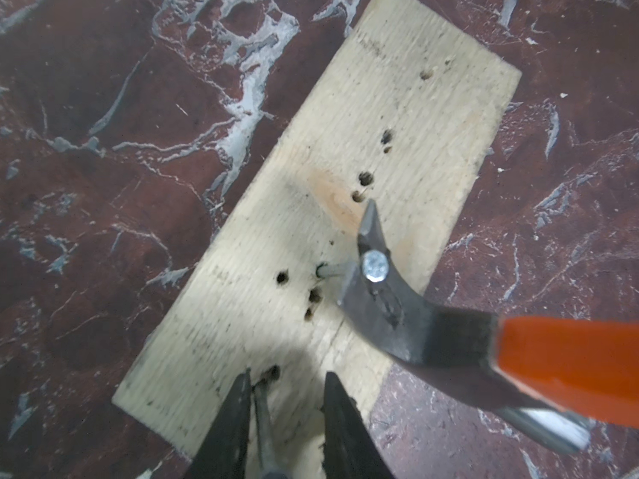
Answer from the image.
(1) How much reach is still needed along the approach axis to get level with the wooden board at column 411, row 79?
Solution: 8.1 centimeters.
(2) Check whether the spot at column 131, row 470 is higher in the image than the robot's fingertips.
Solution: No.
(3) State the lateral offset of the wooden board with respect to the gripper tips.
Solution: Right: 5.6 centimeters.
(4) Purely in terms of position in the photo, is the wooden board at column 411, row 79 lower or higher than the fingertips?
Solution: Higher.
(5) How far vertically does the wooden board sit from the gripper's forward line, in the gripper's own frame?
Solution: Up: 8.3 centimeters.
